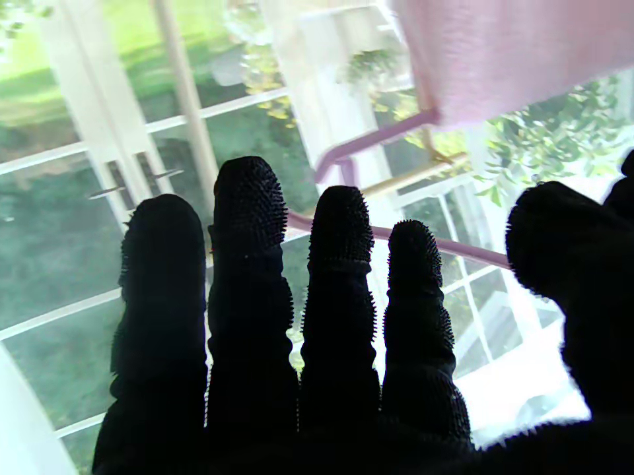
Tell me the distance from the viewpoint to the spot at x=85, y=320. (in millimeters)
Its depth is about 583 mm.
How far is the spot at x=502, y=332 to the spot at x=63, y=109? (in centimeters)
I get 83.5 cm.
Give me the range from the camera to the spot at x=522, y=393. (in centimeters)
About 72.6 cm.
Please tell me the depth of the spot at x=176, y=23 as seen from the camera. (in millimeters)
Approximately 541 mm.
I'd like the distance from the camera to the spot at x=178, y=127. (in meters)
The camera is 0.562 m from the spot at x=178, y=127.
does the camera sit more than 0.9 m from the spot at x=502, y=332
Nope
